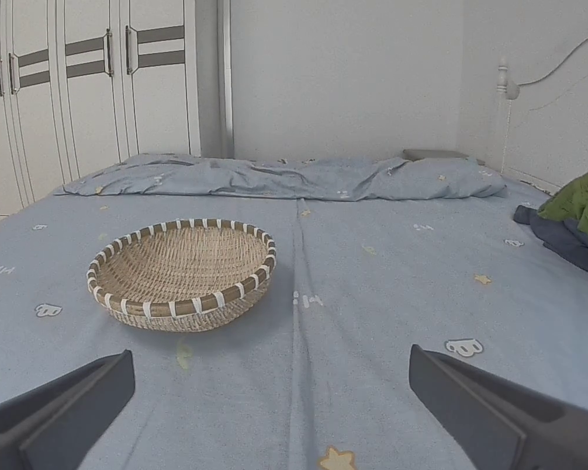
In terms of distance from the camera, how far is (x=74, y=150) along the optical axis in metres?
1.349

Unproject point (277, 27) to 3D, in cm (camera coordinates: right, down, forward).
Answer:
(-8.7, -126.4, 159.3)

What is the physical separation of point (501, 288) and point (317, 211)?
48.8 centimetres

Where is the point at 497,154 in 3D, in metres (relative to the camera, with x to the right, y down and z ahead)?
(1.072, -0.398, 1.387)

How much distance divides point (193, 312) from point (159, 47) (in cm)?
138.4

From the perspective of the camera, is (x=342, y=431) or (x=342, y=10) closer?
(x=342, y=431)

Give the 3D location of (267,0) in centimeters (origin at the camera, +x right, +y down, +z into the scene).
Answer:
(-14.0, -142.1, 152.1)

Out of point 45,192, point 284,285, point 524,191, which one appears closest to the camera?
point 284,285

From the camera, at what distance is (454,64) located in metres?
1.695

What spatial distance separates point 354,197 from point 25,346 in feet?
2.816

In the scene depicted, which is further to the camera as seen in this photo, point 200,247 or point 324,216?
point 324,216

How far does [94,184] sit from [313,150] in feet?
4.371

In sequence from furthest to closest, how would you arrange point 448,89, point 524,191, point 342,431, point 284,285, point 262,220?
point 448,89, point 524,191, point 262,220, point 284,285, point 342,431

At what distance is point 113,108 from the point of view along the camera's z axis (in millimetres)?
1274

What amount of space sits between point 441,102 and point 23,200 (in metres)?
2.782

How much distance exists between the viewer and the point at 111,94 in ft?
4.080

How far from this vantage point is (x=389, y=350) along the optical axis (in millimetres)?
368

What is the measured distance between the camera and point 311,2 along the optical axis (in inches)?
60.47

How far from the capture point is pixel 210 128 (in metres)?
1.558

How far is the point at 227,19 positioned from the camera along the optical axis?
1.535 m

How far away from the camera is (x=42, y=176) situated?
1.397 metres

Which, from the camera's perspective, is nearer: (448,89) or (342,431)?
(342,431)

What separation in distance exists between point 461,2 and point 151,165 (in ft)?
7.005
